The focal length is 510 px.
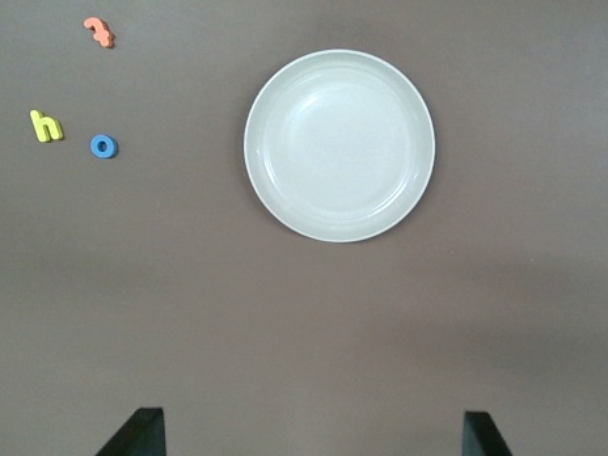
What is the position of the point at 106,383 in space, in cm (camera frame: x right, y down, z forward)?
(-24.1, 19.2, 64.3)

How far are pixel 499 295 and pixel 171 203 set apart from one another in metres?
0.390

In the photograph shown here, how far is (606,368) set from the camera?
57.5 centimetres

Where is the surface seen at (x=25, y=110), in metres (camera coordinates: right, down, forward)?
(-0.299, -0.126, 0.576)

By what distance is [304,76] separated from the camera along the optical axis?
0.529m

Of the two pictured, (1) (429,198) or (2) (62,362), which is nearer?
(1) (429,198)

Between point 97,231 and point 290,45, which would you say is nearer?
point 290,45

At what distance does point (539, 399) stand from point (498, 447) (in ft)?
1.812

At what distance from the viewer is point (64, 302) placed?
0.624 meters

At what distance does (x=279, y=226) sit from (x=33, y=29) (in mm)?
327

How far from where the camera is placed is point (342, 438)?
62.9 cm

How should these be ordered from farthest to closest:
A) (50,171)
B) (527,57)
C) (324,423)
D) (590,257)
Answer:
(324,423)
(50,171)
(590,257)
(527,57)

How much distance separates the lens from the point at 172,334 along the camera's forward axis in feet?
2.034

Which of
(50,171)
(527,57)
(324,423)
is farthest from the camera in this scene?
(324,423)

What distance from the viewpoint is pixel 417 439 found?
2.030 ft

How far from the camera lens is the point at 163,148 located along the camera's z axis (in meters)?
0.572

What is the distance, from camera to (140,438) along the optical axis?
13.6 centimetres

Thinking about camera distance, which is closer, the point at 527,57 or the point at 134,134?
the point at 527,57

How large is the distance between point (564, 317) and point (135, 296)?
505 mm

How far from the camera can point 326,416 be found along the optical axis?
0.624m

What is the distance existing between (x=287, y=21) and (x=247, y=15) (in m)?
0.042

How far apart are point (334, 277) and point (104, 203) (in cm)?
27.3

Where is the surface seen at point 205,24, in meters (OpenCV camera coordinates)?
(-0.101, -0.211, 0.538)
